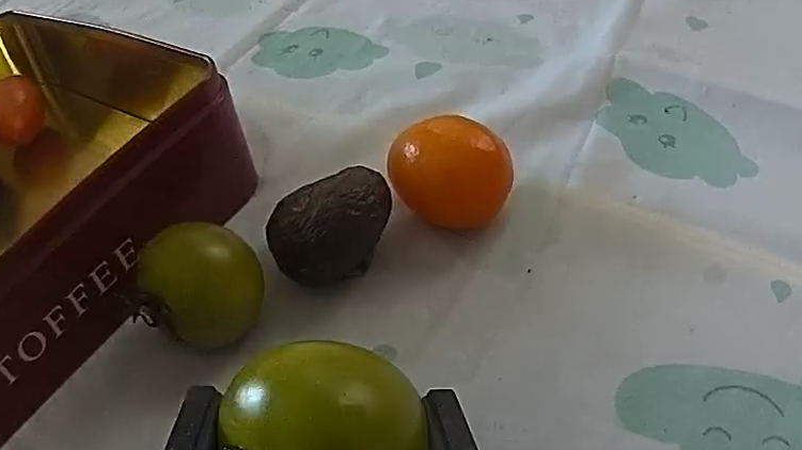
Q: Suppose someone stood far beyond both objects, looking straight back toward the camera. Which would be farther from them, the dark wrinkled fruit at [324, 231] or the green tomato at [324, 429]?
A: The green tomato.
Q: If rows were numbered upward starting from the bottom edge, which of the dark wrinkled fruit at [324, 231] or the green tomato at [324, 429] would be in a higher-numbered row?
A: The dark wrinkled fruit.
